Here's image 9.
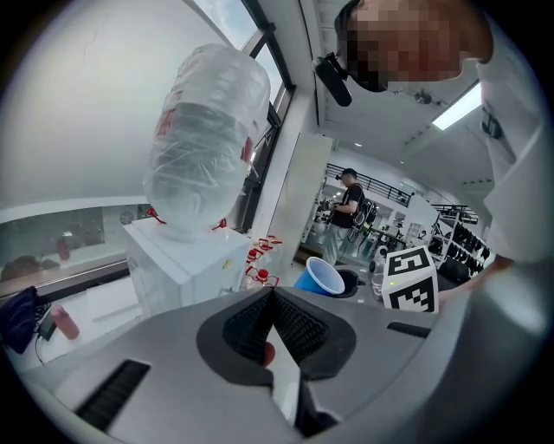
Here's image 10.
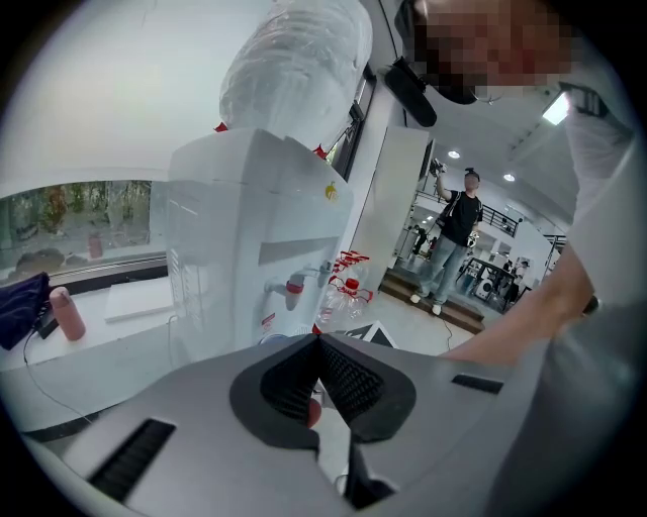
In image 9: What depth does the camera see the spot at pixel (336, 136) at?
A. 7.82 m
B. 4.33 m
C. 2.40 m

C.

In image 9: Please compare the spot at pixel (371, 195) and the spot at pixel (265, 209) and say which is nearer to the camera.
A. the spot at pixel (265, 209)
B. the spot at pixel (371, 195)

A.

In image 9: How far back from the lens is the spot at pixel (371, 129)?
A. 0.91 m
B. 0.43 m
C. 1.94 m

C.

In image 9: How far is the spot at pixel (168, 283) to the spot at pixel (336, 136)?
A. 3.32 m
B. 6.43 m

A.

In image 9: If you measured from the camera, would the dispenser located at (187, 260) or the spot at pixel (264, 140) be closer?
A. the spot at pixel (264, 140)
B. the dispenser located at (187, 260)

B.

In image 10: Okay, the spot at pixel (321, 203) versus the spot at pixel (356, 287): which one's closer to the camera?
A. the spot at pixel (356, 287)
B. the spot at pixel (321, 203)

B.

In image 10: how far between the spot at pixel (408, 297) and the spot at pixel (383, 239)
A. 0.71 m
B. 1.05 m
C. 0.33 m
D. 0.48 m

B.

